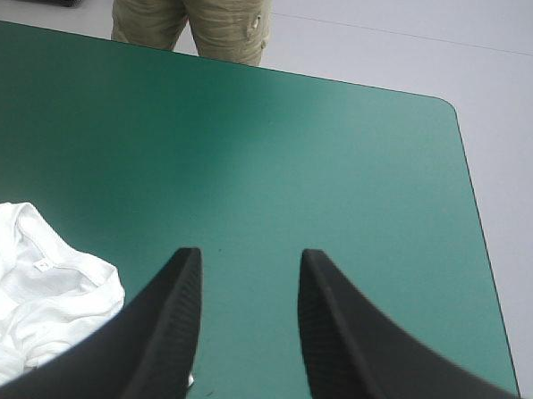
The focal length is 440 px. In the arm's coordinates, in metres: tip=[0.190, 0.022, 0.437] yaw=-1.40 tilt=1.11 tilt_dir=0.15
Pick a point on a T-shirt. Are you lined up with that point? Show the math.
T-shirt: at (23, 283)
Spot straight below the gripper: below the picture
Gap right in the picture: about -0.222 m
Gap up in the picture: about 0.169 m
Picture right, in the arm's axes = (cos(yaw), sin(yaw)) = (cos(-1.40), sin(-1.40)) = (0.170, -0.985)
Picture up, in the arm's axes = (-sin(yaw), cos(yaw)) = (0.985, 0.170)
Move = gap right * picture right + gap up * picture up = -0.222 * (0.170, -0.985) + 0.169 * (0.985, 0.170) = (0.129, 0.247) m
Goal = tip + move = (0.190, 0.022) + (0.129, 0.247) = (0.319, 0.269) m
Distance to move = sqrt(0.129^2 + 0.247^2) = 0.279 m
Lined up (within 0.02 m)? 0.279 >= 0.02, so no
